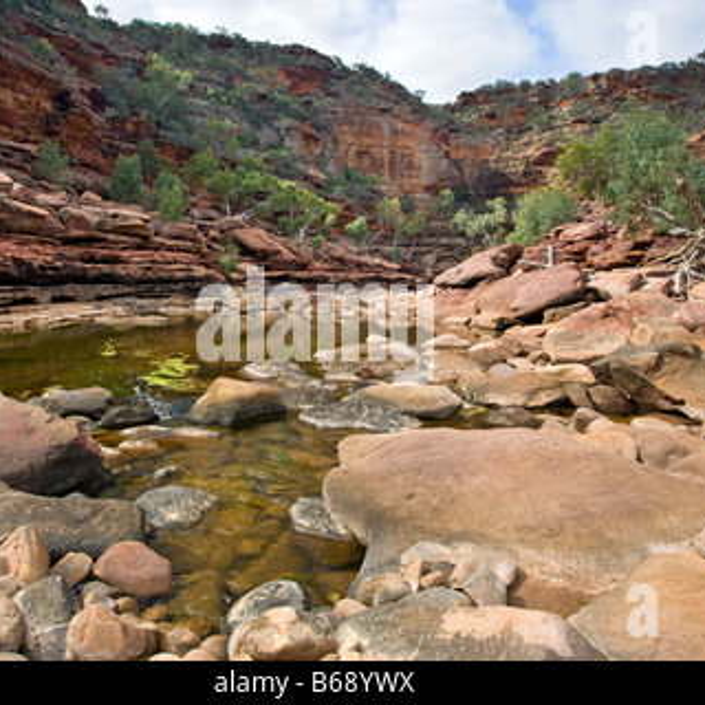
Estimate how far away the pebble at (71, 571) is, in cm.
239.3
